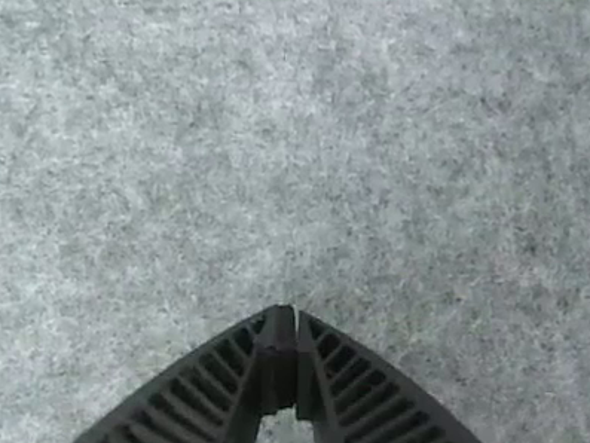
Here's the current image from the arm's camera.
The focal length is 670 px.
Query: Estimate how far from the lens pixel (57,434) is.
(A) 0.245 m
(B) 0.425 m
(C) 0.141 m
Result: (C) 0.141 m
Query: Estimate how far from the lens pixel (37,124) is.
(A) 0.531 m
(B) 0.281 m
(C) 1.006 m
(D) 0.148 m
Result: (D) 0.148 m
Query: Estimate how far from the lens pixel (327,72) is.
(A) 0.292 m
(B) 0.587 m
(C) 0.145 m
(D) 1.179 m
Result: (C) 0.145 m
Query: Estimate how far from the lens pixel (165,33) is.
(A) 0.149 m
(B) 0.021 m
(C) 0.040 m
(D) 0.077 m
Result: (A) 0.149 m
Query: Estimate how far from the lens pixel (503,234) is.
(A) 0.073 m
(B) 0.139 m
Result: (B) 0.139 m
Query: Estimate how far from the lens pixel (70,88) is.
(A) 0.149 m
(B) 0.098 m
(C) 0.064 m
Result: (A) 0.149 m
